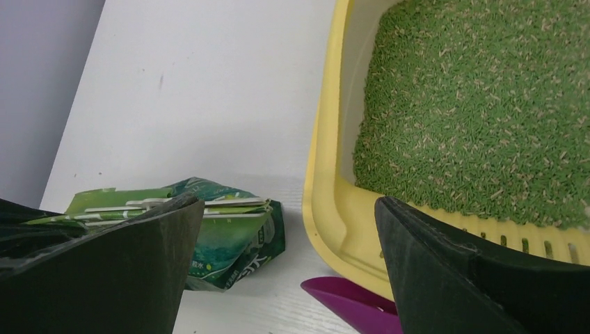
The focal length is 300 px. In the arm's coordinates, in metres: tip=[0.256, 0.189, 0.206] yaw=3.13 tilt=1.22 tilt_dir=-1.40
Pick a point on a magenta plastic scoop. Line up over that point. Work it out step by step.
Magenta plastic scoop: pixel (363, 309)
Where the gripper would land: (343, 223)
Gap right in the image ≈ 0.004 m
Gap up in the image ≈ -0.067 m
Image right, in the arm's axes = (cos(yaw), sin(yaw)) = (cos(3.13), sin(3.13)) = (-1.000, 0.012)
Image up, in the arm's axes = (-sin(yaw), cos(yaw)) = (-0.012, -1.000)
Move = gap right × image right + gap up × image up = 0.004 × (-1.000, 0.012) + (-0.067) × (-0.012, -1.000) = (-0.003, 0.067) m
New position = tip + move = (0.256, 0.189) + (-0.003, 0.067) = (0.253, 0.256) m
Distance to move = √((-0.003)² + 0.067²) = 0.067 m
Lined up before the move (within 0.02 m)? 0.067 ≥ 0.02, so no
